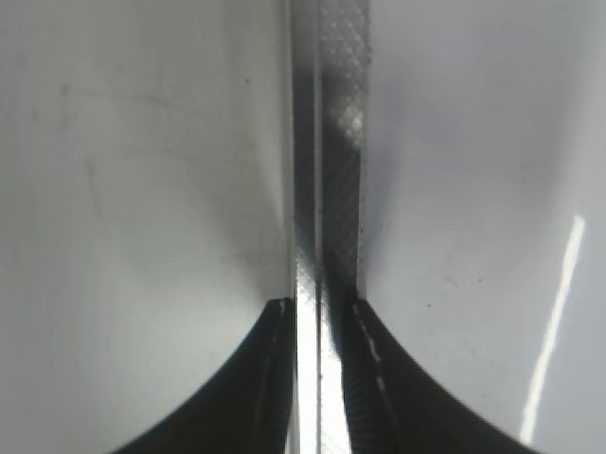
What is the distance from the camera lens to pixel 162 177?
0.109 m

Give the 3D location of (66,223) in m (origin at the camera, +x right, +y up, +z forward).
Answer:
(-0.056, -0.003, 0.111)

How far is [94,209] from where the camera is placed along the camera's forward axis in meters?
0.111

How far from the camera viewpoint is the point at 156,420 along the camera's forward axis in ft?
0.442

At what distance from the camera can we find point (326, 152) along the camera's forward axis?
0.102m

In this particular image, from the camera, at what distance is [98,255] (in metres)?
0.115

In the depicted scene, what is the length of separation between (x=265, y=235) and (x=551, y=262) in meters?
0.077

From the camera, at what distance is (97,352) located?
125 mm

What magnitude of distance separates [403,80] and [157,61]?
2.10 inches

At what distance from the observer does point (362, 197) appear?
0.108 meters

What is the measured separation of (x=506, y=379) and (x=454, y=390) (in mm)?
15

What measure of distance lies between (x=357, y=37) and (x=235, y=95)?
0.029 metres

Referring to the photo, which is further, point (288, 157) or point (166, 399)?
point (166, 399)

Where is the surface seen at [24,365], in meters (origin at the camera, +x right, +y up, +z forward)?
(-0.073, -0.041, 0.124)

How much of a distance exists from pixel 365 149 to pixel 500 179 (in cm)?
3.6

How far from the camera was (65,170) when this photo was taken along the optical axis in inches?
4.19

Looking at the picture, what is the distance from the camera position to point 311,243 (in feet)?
0.359

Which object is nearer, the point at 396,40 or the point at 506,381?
the point at 396,40

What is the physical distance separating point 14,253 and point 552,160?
0.435 feet

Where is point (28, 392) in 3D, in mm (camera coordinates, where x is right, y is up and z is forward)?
(-74, -49, 127)
